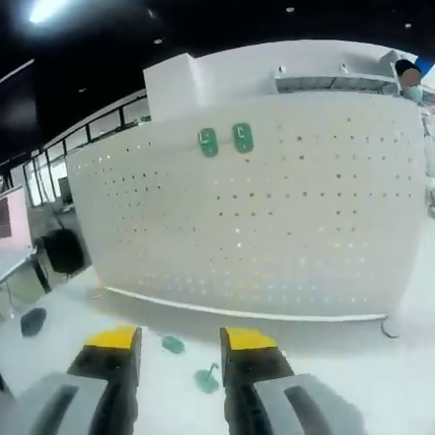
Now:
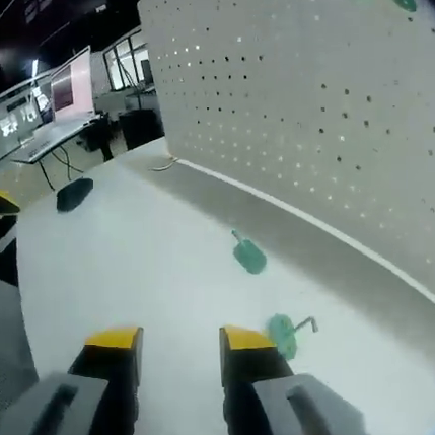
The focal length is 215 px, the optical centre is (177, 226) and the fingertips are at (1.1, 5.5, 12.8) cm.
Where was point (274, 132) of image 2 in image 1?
[183, 254]
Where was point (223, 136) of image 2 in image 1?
[142, 264]
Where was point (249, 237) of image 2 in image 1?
[169, 333]
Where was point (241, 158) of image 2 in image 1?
[159, 279]
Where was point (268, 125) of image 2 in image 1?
[178, 249]
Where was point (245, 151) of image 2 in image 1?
[162, 273]
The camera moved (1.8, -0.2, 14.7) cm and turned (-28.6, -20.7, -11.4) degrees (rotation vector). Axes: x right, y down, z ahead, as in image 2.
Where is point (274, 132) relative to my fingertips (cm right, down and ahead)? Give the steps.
Same point in image 1: (183, 254)
Lens distortion: too large to triangulate
Depth by eye ≈ 23.0 cm
Right of the camera ≈ 12.1 cm
Down from the camera ≈ -11.8 cm
Offset = (right, down, depth) - fingertips = (12.1, -11.8, 23.0) - (1.1, 5.5, 12.8) = (11.0, -17.3, 10.2) cm
Would the fingertips close on that exact spot? no
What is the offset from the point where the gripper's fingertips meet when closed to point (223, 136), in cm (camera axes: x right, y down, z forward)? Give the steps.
Same point in image 1: (142, 264)
Lens distortion: too large to triangulate
Depth by eye ≈ 30.4 cm
Right of the camera ≈ 7.1 cm
Down from the camera ≈ -13.9 cm
Offset = (right, down, depth) - fingertips = (7.1, -13.9, 30.4) - (1.1, 5.5, 12.8) = (6.0, -19.4, 17.6) cm
Would the fingertips close on that exact spot? no
